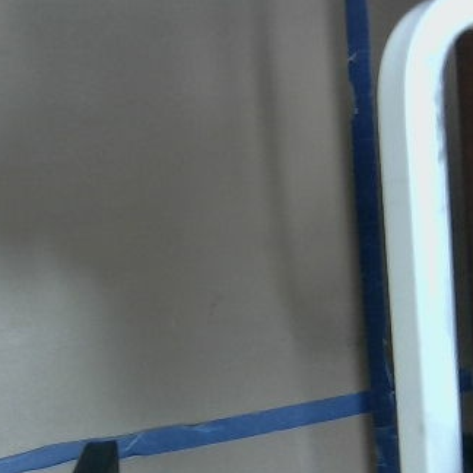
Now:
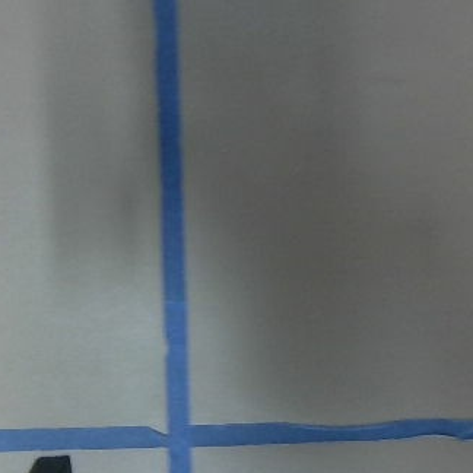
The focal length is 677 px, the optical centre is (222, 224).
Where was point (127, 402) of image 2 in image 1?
out of view
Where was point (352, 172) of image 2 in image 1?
out of view
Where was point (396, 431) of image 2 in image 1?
[39, 460]
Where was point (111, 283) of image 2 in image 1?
out of view
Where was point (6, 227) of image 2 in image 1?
out of view
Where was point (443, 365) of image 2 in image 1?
[86, 378]
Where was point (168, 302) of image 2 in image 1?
out of view
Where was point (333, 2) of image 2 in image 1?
out of view
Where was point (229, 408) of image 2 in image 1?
out of view
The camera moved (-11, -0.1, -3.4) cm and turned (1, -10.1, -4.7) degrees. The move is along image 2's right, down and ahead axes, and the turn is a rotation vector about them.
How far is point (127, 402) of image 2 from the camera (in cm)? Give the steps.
In image 1: out of view, so can't triangulate
Depth ≈ 29.8 cm
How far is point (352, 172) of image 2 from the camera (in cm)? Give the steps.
In image 1: out of view, so can't triangulate
Depth ≈ 29.5 cm
